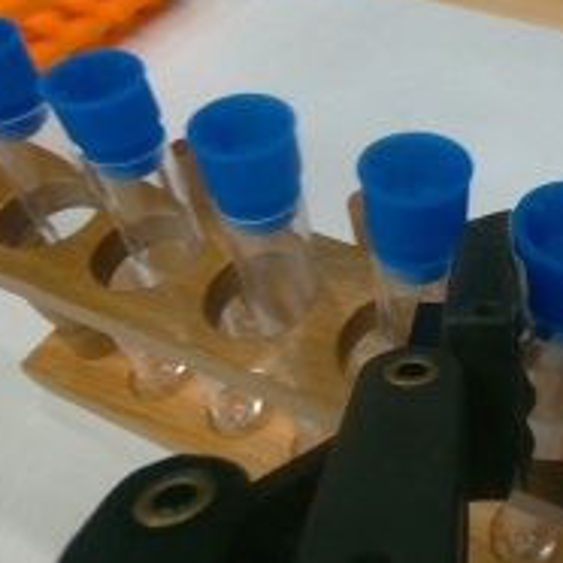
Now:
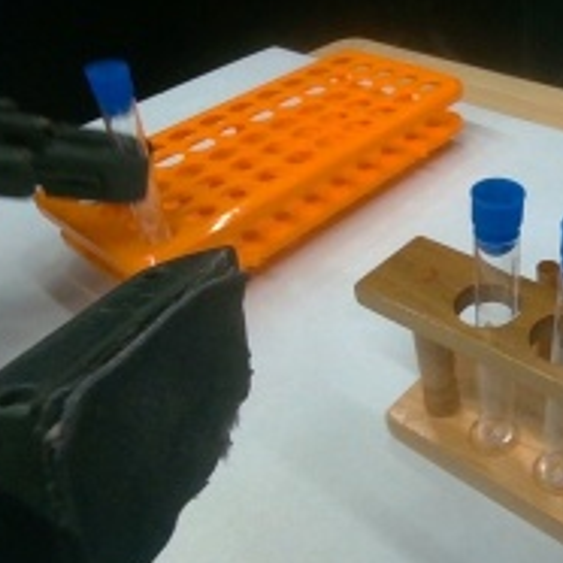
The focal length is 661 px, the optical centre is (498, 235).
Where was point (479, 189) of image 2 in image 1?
out of view
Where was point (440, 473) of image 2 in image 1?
[106, 427]
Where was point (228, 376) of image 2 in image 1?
on the gripper
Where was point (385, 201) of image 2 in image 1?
hidden
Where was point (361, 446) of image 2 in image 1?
[3, 408]
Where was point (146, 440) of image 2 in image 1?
on the gripper
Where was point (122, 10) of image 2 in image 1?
out of view
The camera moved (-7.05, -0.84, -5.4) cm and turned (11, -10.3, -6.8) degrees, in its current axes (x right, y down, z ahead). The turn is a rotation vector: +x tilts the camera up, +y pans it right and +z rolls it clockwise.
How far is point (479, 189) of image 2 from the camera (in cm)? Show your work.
Same point in image 1: out of view, so can't triangulate
Depth by eye ≈ 19.8 cm
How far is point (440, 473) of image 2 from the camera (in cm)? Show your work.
Same point in image 1: (106, 427)
Lens distortion: small
Without the rotation = (106, 427) rotated by (-11, 10.3, 6.8) degrees = (206, 508)
Parallax in x = 206 - 440 = -234 px
Pixels from centre = 206 - 498 = -292 px
Depth = (focal length × move right - pixels from centre × move ahead) / parallax = (661 × (-7.05) - (-292) × (-5.4)) / (-234) = (-4660.05 - 1576.8) / (-234) = -6236.85 / (-234) = 26.7 cm
